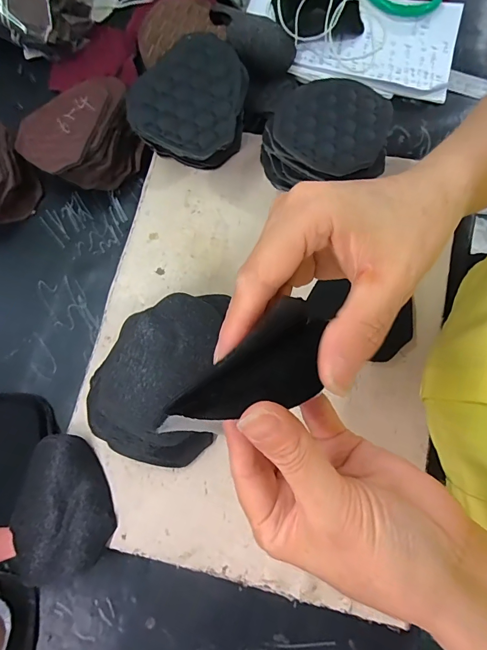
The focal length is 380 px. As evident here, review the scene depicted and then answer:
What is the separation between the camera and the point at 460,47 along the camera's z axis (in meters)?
0.438

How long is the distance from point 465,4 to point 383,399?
481 millimetres

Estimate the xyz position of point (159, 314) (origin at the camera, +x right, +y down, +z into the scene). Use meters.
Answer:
(-0.067, -0.008, 0.305)

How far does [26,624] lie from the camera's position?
30.2 cm

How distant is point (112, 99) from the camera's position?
0.363 meters

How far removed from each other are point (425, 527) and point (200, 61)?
37.3 cm

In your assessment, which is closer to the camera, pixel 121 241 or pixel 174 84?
pixel 174 84

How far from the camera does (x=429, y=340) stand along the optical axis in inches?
12.80

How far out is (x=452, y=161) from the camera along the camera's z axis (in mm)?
192

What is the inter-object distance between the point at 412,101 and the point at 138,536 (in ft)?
1.670

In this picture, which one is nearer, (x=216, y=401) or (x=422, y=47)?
(x=216, y=401)

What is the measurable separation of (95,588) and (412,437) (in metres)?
0.290

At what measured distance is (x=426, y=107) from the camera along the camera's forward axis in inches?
16.52

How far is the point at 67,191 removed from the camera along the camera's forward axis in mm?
412

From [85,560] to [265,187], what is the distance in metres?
0.349

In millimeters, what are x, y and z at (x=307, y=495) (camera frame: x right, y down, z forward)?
(25, 65, 147)

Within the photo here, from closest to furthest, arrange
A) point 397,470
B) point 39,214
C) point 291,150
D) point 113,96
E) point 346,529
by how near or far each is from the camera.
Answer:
point 346,529 → point 397,470 → point 291,150 → point 113,96 → point 39,214

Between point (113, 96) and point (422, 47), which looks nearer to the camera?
point (113, 96)

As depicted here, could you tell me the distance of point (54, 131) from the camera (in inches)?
14.62

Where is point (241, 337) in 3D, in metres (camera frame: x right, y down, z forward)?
(-0.001, 0.005, 0.157)

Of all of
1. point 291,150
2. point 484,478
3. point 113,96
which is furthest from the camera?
point 113,96

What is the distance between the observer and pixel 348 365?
0.474ft

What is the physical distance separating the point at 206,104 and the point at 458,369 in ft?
0.954
